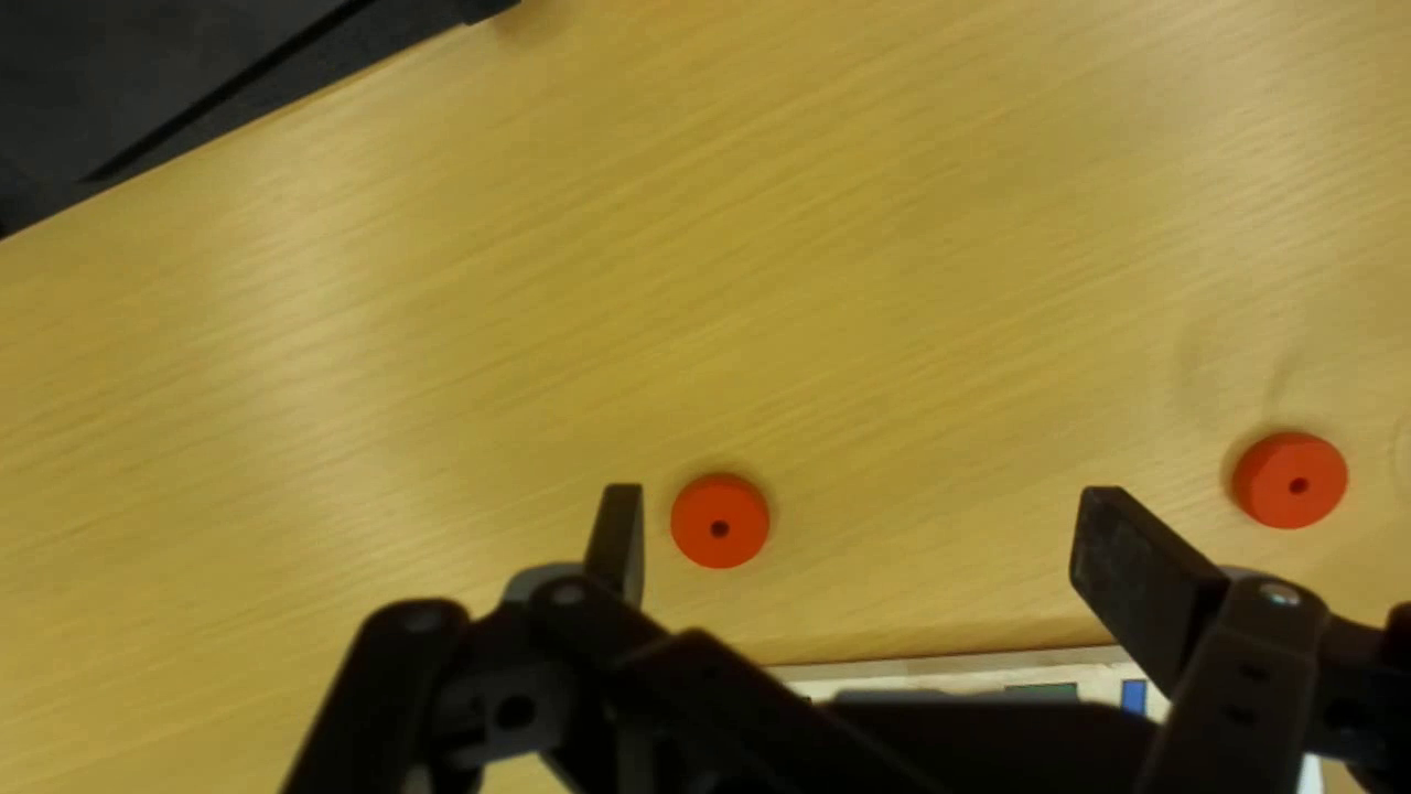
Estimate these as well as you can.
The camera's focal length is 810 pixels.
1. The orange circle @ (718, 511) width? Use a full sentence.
The width across the orange circle @ (718, 511) works out to 4 centimetres.
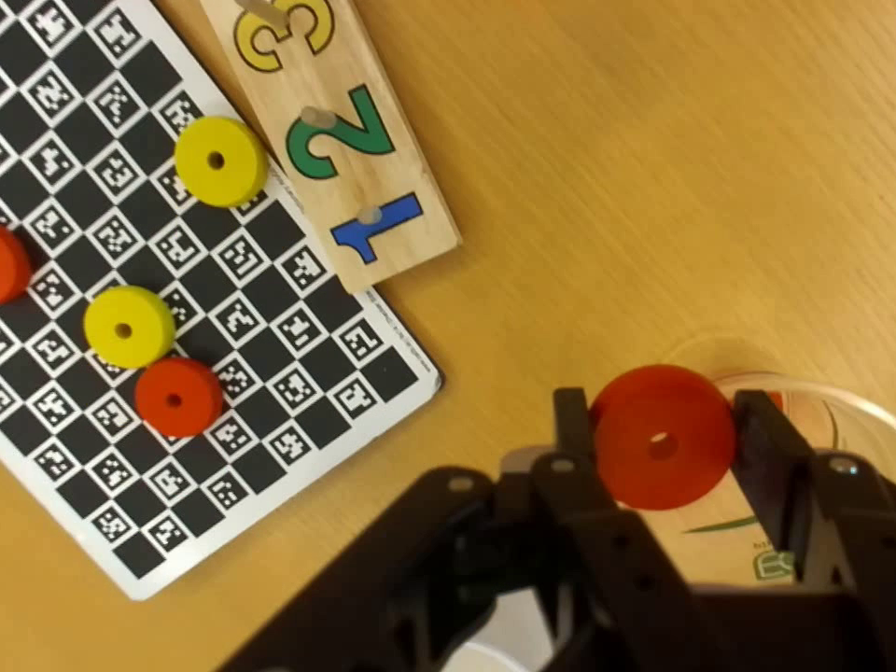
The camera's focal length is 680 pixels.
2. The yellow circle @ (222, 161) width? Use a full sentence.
The width across the yellow circle @ (222, 161) works out to 4 centimetres.
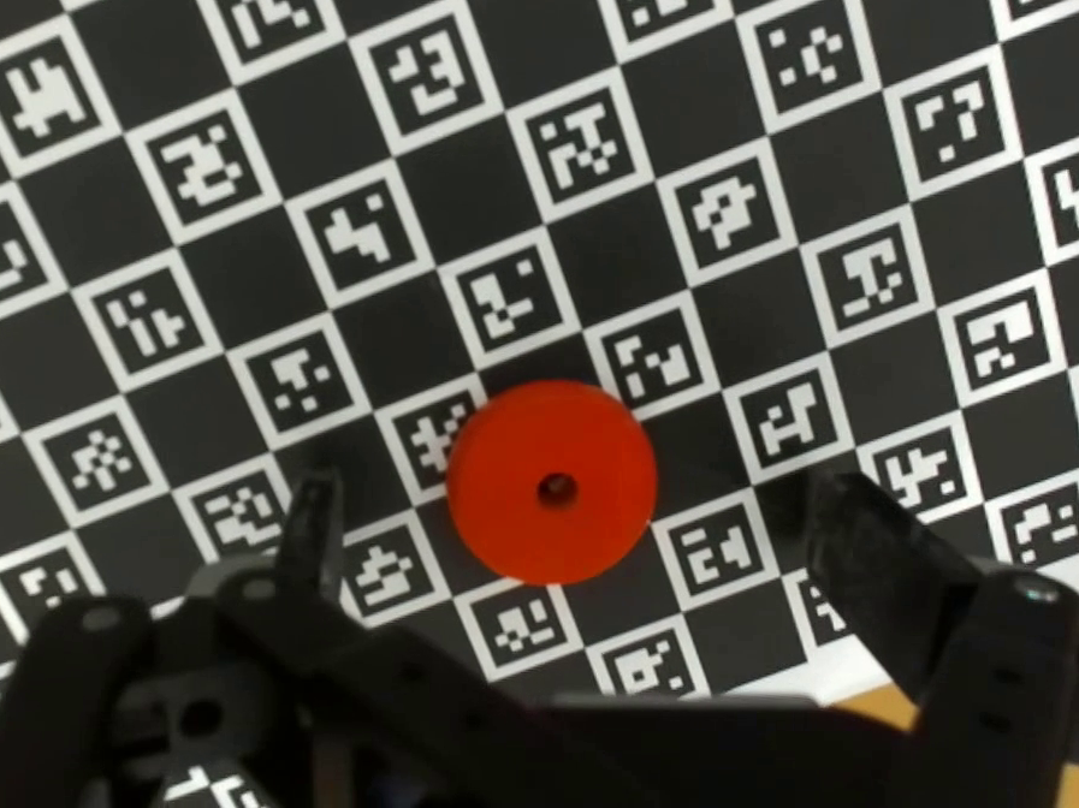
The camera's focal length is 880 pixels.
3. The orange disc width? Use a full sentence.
The width across the orange disc works out to 4 centimetres.
